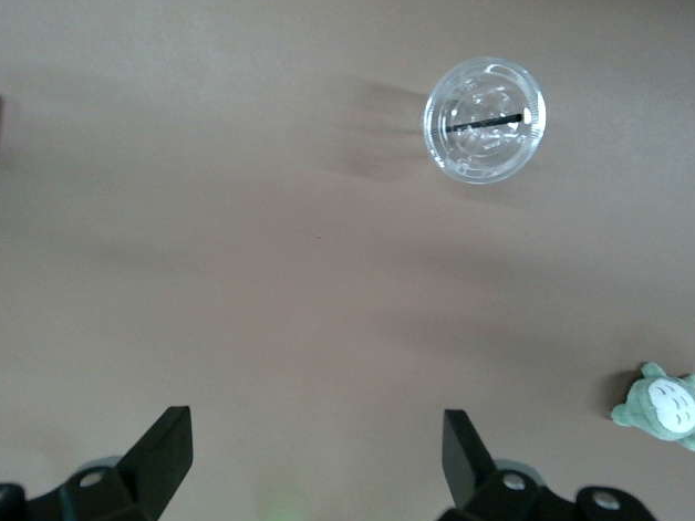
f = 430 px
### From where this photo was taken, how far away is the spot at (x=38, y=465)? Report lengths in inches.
24.5in

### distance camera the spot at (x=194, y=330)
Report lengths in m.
0.558m

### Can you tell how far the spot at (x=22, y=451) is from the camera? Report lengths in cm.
61.6cm

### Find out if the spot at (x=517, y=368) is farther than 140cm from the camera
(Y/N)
N

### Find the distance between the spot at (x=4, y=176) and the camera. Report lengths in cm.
50.9cm

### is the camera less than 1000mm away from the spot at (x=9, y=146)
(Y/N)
Y

